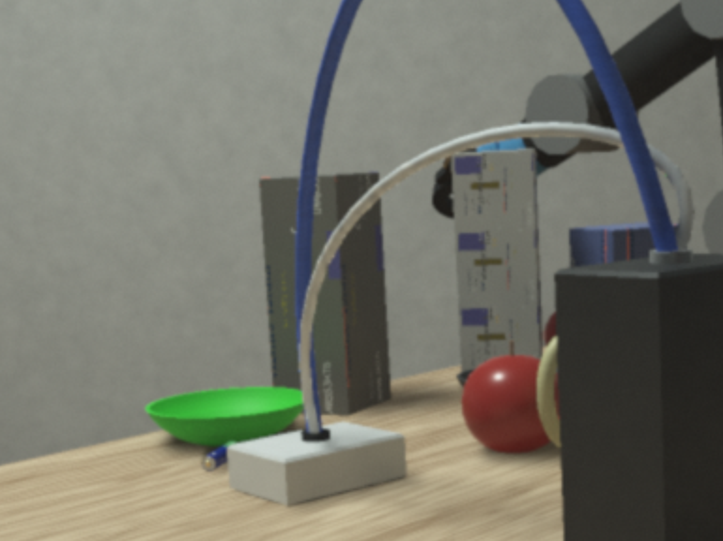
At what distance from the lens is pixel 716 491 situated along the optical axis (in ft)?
1.73

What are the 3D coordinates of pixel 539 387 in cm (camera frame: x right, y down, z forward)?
(10.2, 6.7, 72.5)

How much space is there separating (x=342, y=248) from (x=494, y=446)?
0.24 metres

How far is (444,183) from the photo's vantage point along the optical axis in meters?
1.65

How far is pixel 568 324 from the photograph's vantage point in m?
0.54

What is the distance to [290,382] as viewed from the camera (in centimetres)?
101.7

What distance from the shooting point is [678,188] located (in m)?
0.55

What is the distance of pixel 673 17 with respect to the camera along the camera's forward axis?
1.39m

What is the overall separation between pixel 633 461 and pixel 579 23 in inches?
7.42

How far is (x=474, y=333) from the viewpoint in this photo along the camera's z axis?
1.10m

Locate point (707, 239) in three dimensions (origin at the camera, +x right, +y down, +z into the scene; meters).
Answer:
(0.369, -0.033, 1.356)

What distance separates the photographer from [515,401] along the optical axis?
80.2cm

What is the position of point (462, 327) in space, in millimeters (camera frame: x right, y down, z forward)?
(88, 50, 1100)

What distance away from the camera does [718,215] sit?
1.34 meters
